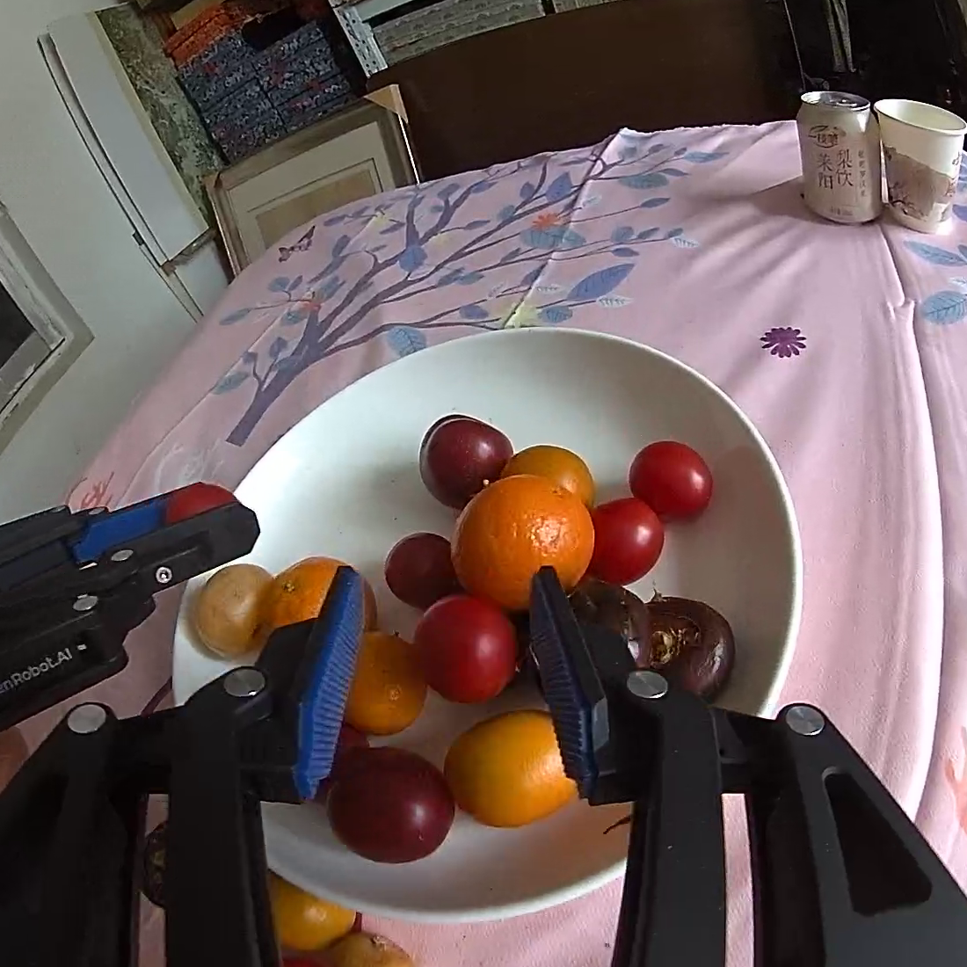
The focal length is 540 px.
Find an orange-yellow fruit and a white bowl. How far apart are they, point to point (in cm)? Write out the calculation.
Orange-yellow fruit: at (525, 522), depth ≈ 15.5 cm
White bowl: at (339, 486), depth ≈ 28.0 cm
Difference in the image plane ≈ 7.9 cm
Depth difference = 28.0 - 15.5 = 12.5 cm
Distance = √(difference in the image plane² + depth difference²) = √(7.9² + 12.5²) = 14.8 cm
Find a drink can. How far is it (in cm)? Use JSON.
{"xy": [838, 129], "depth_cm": 24.4}
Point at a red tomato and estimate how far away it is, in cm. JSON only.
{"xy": [672, 478], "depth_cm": 18.1}
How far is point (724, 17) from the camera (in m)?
0.69
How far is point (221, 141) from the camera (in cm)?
135.7
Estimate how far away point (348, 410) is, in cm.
28.8
